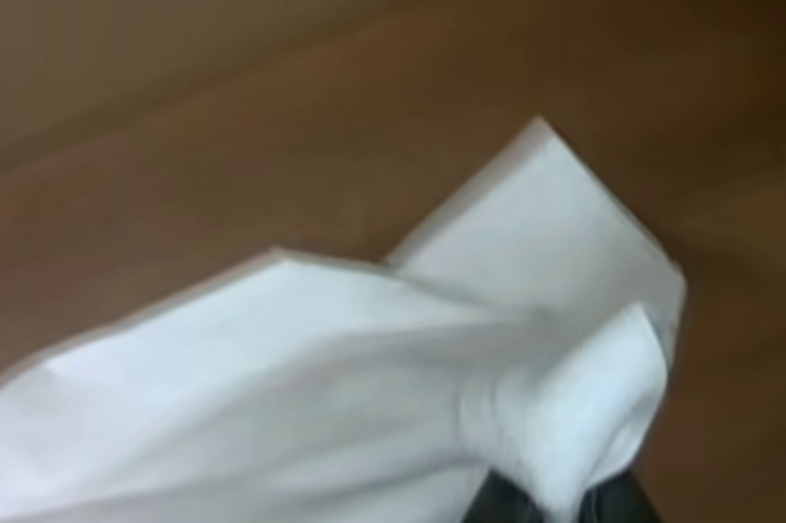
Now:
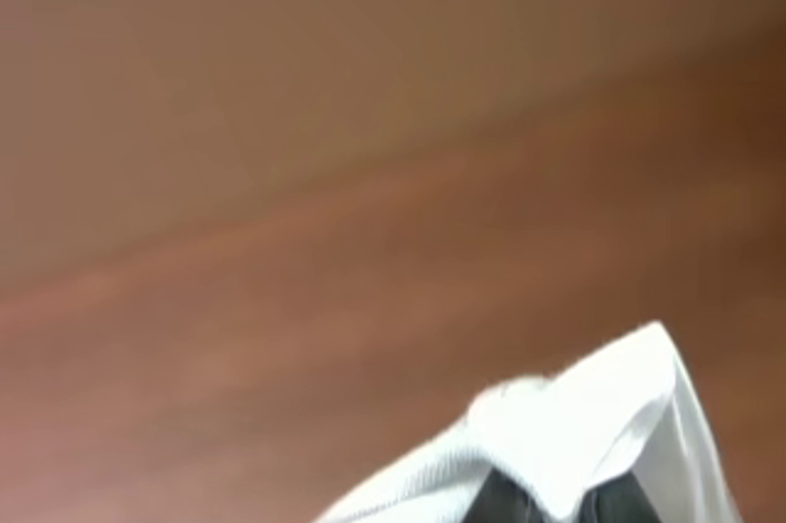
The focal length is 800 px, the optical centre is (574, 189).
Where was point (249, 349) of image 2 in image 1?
[144, 271]
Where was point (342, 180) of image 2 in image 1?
[238, 55]
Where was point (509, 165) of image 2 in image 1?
[437, 28]
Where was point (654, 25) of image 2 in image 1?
out of view
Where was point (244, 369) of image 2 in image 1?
[140, 295]
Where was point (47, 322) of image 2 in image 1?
out of view
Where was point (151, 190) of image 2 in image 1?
[1, 82]
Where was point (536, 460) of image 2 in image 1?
on the gripper
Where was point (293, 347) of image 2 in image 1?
[195, 266]
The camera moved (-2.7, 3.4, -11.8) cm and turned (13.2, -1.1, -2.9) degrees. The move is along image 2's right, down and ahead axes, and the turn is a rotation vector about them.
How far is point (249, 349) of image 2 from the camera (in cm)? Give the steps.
Match in image 1: (144, 271)
Lens distortion: small
Without the rotation = (144, 271) rotated by (-13.2, 1.1, 2.9) degrees = (135, 440)
Shift in x = 135 - 249 = -114 px
Pixels from centre = 135 - 574 = -439 px
Depth = (focal length × move right - pixels from centre × move ahead) / shift = (800 × (-2.7) - (-439) × (-11.8)) / (-114) = (-2160 - 5180.2) / (-114) = -7340.2 / (-114) = 64.4 cm
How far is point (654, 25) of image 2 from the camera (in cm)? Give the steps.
Match in image 1: out of view, so can't triangulate
Estimated depth ≈ 68.8 cm
